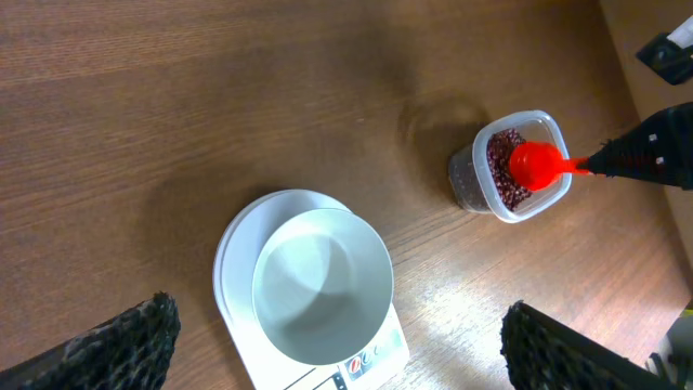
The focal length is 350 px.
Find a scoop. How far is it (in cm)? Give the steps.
Position in the image: (533, 163)
Opposite edges: (538, 142), (553, 183)
Size in pixels = sqrt((553 - 538)**2 + (183 - 142)**2) = 44 px
True size ~ 5.2 cm
Depth = focal length * true size / size in pixels = 350 * 5.2 / 44 = 41.4 cm
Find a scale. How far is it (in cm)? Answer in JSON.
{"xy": [240, 234], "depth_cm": 29.4}
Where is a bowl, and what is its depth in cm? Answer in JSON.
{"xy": [323, 286], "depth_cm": 31.9}
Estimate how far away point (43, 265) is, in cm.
26.3
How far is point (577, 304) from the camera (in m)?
0.548
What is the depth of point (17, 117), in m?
0.270
